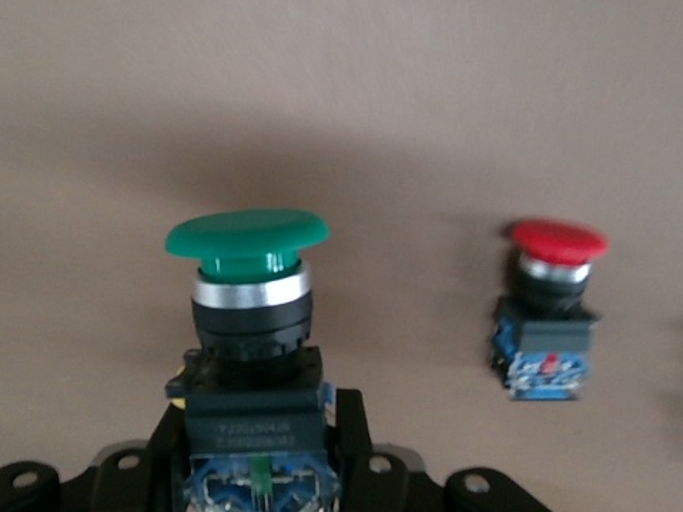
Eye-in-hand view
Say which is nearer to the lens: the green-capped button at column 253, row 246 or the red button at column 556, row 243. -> the green-capped button
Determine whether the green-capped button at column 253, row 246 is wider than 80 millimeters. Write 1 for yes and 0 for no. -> 0
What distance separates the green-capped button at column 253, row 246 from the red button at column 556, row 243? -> 15.8 centimeters
